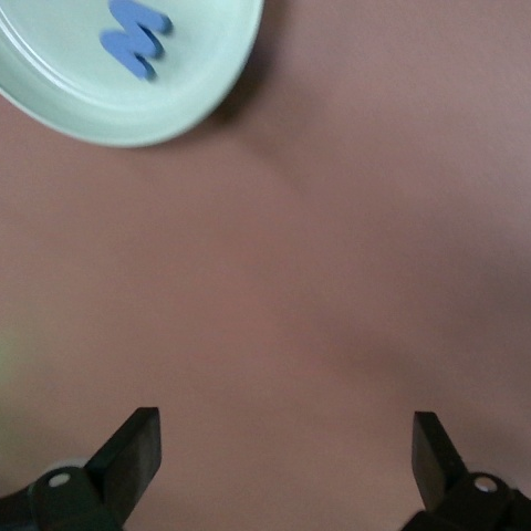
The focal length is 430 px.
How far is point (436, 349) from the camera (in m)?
0.34
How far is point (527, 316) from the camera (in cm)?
31.6
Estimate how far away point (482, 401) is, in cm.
36.5
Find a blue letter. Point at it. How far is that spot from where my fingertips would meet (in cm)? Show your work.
Where the fingertips would meet: pixel (287, 432), depth ≈ 16.4 cm
Blue letter: pixel (134, 37), depth ≈ 24.5 cm
Ahead = object depth - fingertip depth = 24.5 - 16.4 = 8.1 cm
Right of the fingertips ≈ -9.3 cm
Down from the fingertips ≈ -19.6 cm
Distance = √(ahead² + right² + down²) = √(8.1² + (-9.3)² + (-19.6)²) = 23.2 cm
